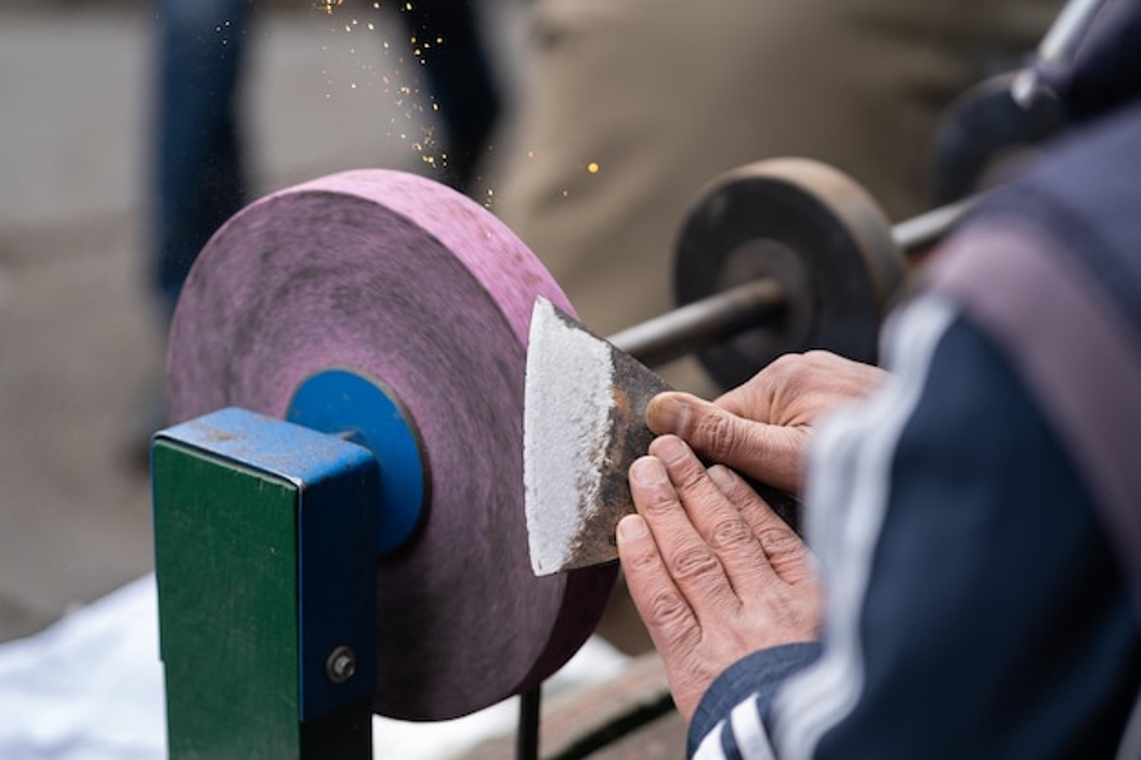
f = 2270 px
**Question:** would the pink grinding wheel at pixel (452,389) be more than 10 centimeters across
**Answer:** yep

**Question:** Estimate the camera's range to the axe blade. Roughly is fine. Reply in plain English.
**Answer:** Close to 132 centimeters.

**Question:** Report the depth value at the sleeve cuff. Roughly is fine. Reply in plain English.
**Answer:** It's about 116 centimeters away.

